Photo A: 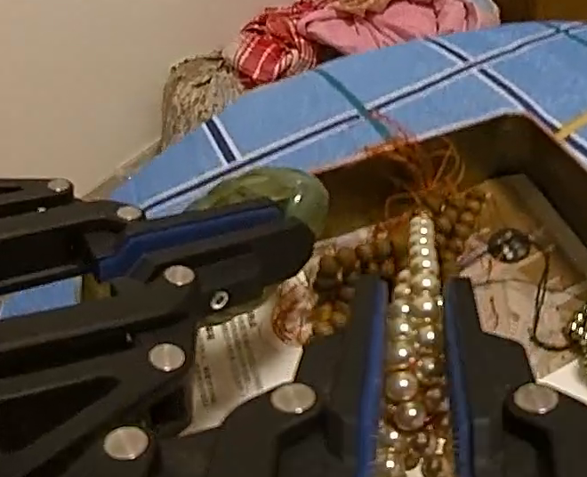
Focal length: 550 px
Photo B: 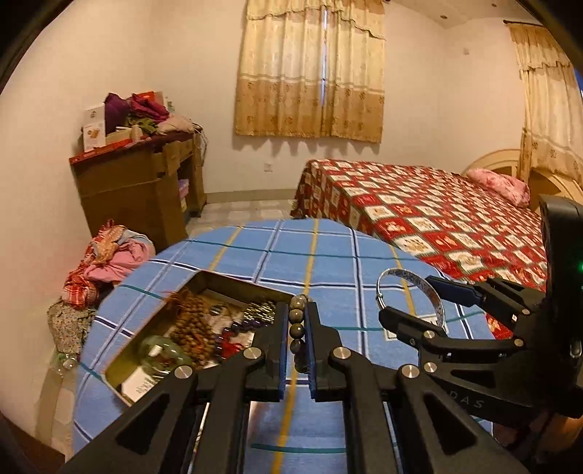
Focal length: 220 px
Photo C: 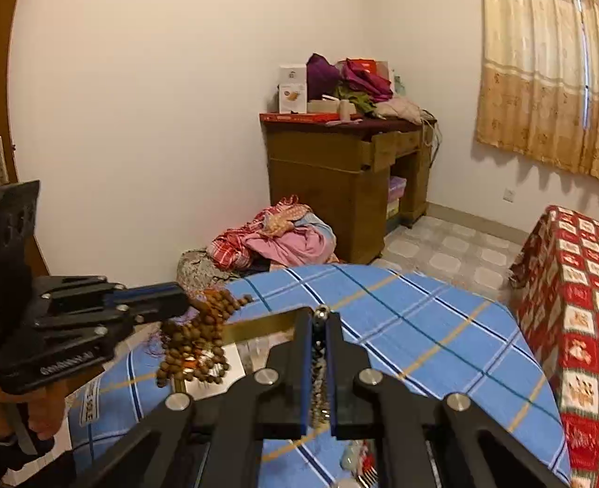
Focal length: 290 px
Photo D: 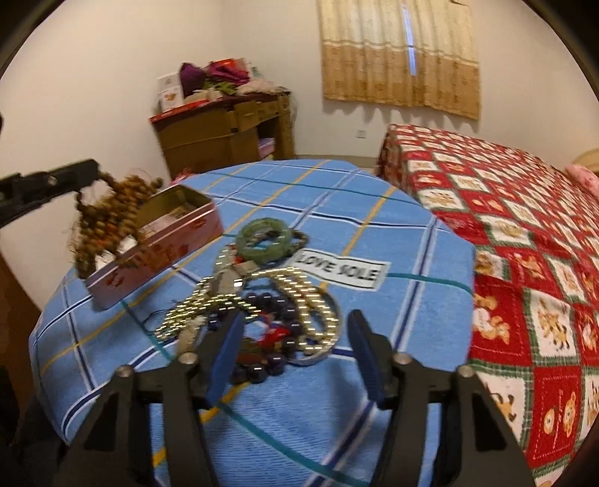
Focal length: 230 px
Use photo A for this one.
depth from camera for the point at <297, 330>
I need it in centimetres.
That's 21.6 centimetres.
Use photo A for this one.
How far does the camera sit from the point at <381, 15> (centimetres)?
The camera is 105.7 centimetres from the point at <381, 15>.
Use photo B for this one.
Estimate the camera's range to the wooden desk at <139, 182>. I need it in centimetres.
90.4 centimetres, roughly.
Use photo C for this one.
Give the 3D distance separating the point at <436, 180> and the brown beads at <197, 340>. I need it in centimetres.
~225.5 centimetres
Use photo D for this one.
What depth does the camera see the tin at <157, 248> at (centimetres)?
About 23.1 centimetres.
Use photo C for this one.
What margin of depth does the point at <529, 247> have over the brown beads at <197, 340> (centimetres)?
The point at <529, 247> is 85.9 centimetres farther back.
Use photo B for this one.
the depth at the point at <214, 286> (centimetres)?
Estimated at 29.6 centimetres.
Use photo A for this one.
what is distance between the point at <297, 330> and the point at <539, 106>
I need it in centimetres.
Estimated: 18.1 centimetres.
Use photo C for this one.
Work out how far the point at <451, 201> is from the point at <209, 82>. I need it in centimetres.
approx 189.9 centimetres
